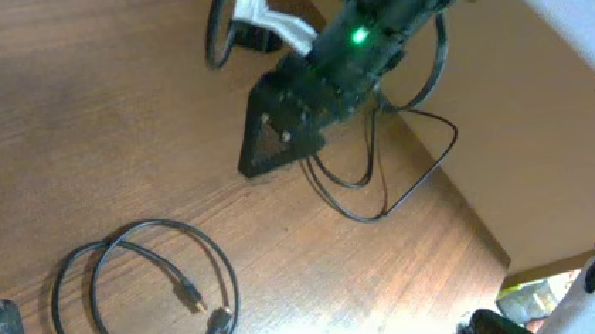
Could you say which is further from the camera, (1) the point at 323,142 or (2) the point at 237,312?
(2) the point at 237,312

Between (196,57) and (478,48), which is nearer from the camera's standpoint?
(196,57)

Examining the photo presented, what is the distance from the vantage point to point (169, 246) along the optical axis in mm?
486

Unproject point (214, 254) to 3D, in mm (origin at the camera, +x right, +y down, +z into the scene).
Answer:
(-95, 99, 518)

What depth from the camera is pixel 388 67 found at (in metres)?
0.358

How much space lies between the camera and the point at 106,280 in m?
0.427

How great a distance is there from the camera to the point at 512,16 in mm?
785

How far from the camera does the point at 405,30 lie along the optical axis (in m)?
0.329

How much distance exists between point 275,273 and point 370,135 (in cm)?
37.6

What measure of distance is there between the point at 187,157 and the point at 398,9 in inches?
13.15

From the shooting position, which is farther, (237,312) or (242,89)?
(242,89)

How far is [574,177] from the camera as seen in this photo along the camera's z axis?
821mm

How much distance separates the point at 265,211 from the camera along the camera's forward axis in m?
0.599

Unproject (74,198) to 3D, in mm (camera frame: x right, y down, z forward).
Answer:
(-227, 32, 447)

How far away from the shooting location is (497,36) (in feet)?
2.647

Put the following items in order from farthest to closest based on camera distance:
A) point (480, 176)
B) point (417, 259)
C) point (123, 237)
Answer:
point (480, 176) → point (417, 259) → point (123, 237)

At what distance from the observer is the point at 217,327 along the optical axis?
18.72 inches

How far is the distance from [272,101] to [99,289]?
0.832 feet

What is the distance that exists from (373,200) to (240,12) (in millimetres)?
461

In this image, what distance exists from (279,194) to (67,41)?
33.3 cm

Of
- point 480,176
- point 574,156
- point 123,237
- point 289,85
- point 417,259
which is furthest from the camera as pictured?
point 480,176

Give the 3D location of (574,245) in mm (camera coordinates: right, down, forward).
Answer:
(488, 140, 860)

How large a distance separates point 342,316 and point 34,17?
0.530 m
